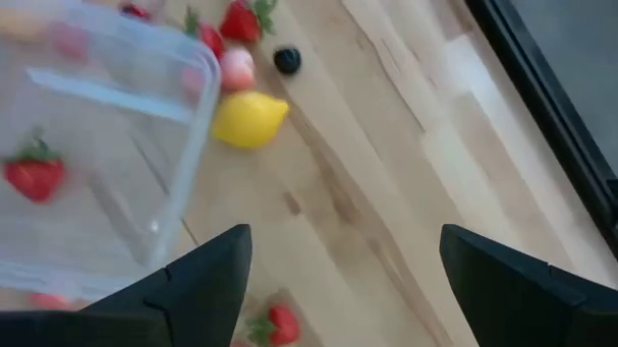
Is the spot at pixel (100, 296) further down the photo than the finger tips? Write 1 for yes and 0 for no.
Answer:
1
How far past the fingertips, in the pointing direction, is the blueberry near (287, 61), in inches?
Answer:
Roughly 8.1 inches
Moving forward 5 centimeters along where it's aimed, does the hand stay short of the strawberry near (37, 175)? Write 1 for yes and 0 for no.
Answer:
1
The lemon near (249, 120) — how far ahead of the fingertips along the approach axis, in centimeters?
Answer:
Roughly 15.8 centimeters
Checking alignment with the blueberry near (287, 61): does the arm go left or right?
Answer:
Left
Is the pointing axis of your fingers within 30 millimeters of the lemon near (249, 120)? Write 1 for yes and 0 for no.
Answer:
0
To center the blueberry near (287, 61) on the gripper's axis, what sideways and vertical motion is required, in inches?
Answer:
1.7 inches to the left, 2.1 inches up
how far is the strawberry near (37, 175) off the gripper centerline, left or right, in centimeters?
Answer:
20.5 centimeters to the left
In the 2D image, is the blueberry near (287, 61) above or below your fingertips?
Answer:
Above
